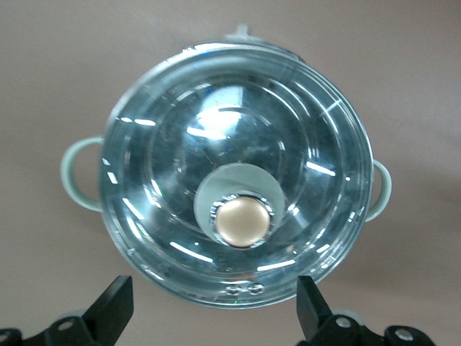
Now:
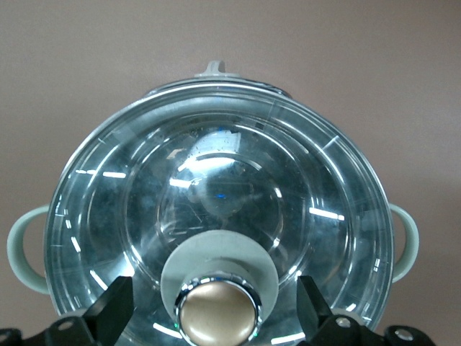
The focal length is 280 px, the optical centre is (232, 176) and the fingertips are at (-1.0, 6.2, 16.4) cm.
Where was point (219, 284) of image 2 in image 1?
[244, 200]
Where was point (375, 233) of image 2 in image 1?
[358, 189]
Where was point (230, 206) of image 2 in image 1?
[240, 154]
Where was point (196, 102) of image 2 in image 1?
[222, 62]
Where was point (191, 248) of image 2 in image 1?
[221, 175]
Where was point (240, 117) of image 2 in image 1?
[256, 77]
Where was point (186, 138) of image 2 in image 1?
[208, 92]
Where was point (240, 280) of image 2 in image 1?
[260, 197]
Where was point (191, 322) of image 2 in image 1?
[224, 226]
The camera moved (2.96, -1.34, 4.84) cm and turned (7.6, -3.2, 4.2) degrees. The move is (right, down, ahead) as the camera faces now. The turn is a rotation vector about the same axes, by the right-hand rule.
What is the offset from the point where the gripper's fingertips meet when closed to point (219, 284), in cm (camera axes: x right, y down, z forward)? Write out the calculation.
Match in image 1: (244, 200)
Lens distortion: small
Corrected for the turn = (244, 200) rotated by (-7.6, 3.2, -4.2) degrees = (263, 237)
Parallax in y = 237 - 284 = -47 px
Pixels from centre = 237 - 176 = 61 px
Depth = (focal length * move down - pixels from centre * move ahead) / parallax = (280 * (-1.34) - 61 * 4.84) / (-47) = (-375.2 - 295.24) / (-47) = -670.44 / (-47) = 14.3 cm
Right of the camera = (x - centre x) * depth / focal length = (219 - 232) * 14.3 / 280 = -0.7 cm
Down from the camera = (y - centre y) * depth / focal length = (284 - 176) * 14.3 / 280 = 5.5 cm
Offset = (right, down, depth) - fingertips = (-0.7, 5.5, 14.3) - (-1.0, 6.2, 16.4) = (0.3, -0.7, -2.1) cm
Between the fingers? yes
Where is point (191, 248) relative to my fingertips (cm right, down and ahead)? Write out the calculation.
Match in image 1: (221, 175)
Lens distortion: small
Corrected for the turn = (221, 175) rotated by (-7.6, 3.2, -4.2) degrees = (238, 213)
Parallax in x = 238 - 191 = 47 px
Pixels from centre = 238 - 232 = 6 px
Depth = (focal length * move right - pixels from centre * move ahead) / parallax = (280 * 2.96 - 6 * 4.84) / 47 = (828.8 - 29.04) / 47 = 799.76 / 47 = 17.0 cm
Right of the camera = (x - centre x) * depth / focal length = (191 - 232) * 17.0 / 280 = -2.5 cm
Down from the camera = (y - centre y) * depth / focal length = (248 - 176) * 17.0 / 280 = 4.4 cm
Offset = (right, down, depth) - fingertips = (-2.5, 4.4, 17.0) - (-1.0, 6.2, 16.4) = (-1.5, -1.8, 0.6) cm
Between the fingers? no
